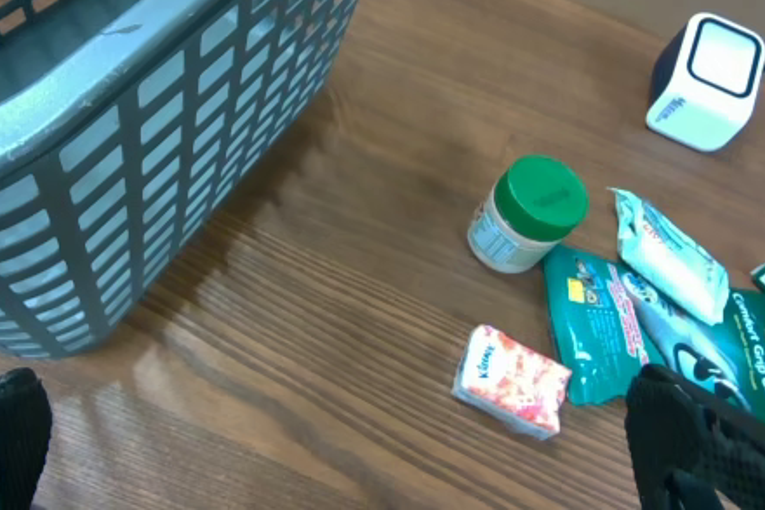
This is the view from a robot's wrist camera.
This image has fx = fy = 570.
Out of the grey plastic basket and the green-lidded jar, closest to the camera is the grey plastic basket.
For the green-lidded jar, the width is 6 cm.
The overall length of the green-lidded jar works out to 10 cm.
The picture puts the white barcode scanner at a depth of 58 cm.
